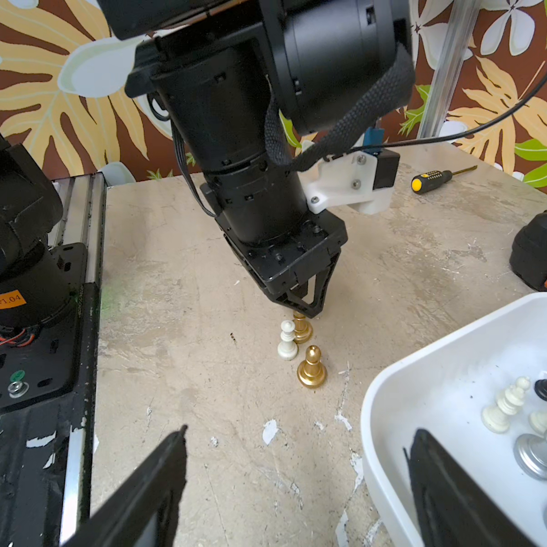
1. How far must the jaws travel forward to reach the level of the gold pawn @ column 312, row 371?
13.9 cm
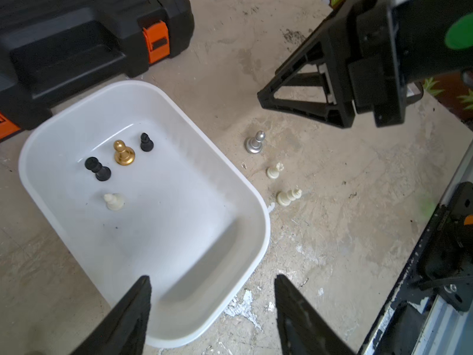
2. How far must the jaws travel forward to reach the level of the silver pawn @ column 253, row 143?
22.1 cm
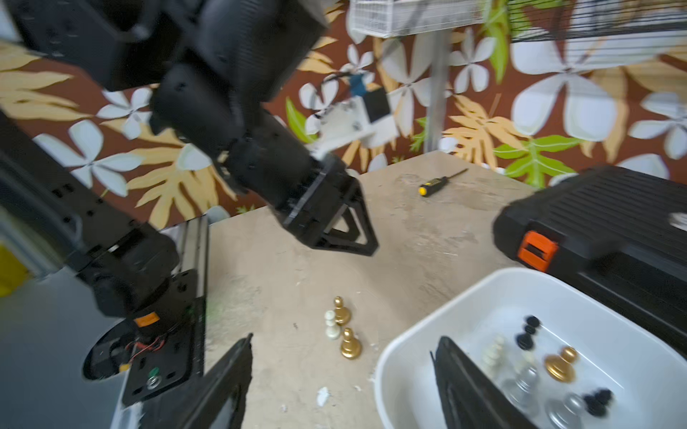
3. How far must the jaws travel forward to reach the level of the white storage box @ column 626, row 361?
8.9 cm
